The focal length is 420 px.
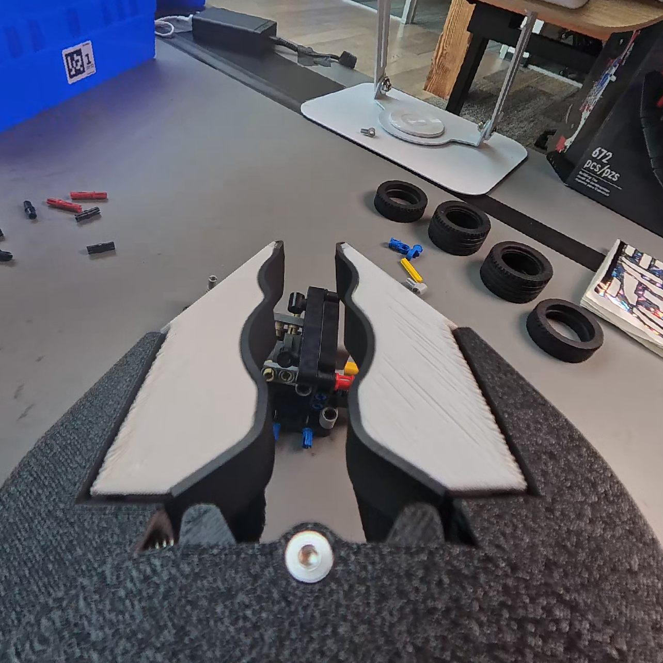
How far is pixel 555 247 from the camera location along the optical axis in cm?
35.0

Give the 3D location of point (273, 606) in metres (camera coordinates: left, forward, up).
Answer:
(0.007, 0.051, -0.031)

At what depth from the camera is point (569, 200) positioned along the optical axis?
409 millimetres

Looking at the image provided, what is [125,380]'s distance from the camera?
8.2cm

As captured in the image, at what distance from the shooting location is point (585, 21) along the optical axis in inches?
11.12

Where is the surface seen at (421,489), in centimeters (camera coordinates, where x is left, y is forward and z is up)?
(-1.4, 6.9, -2.4)

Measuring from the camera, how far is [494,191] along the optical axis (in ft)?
1.293

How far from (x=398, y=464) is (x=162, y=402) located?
43 millimetres

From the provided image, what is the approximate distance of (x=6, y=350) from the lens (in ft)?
0.678

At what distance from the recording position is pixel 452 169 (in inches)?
15.81

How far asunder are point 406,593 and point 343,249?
0.095 metres

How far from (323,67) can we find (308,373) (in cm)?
52.6

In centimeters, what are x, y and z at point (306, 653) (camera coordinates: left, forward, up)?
(0.3, 4.8, -3.3)

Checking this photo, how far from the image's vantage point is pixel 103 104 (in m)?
0.377

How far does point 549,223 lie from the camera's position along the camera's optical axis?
0.372 meters
